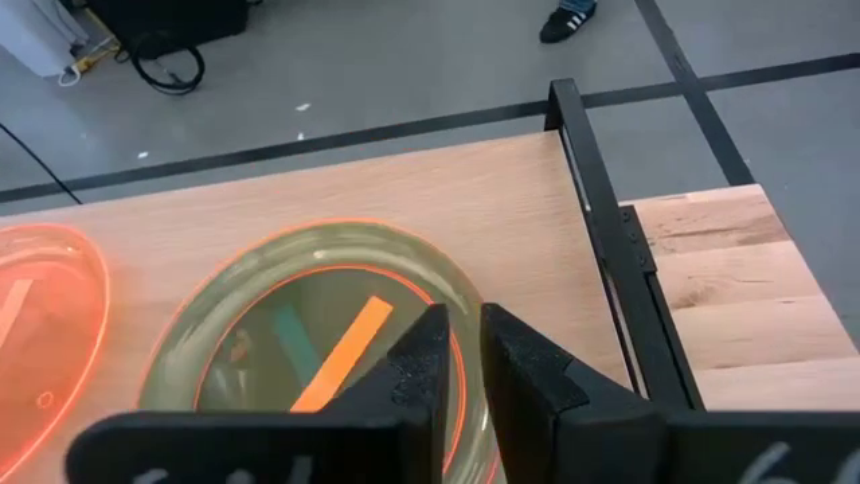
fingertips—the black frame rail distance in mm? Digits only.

79

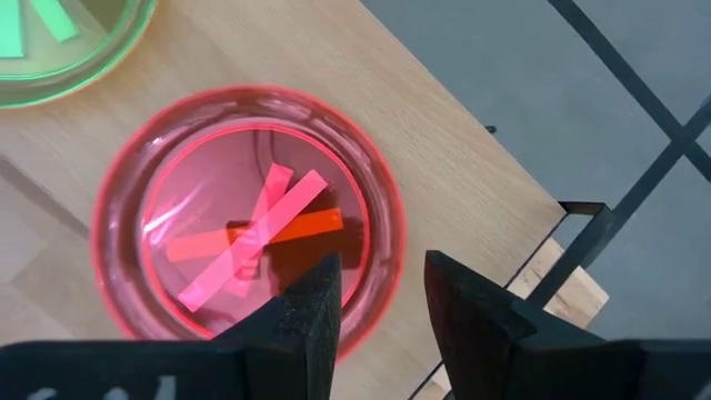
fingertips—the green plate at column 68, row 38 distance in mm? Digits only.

208

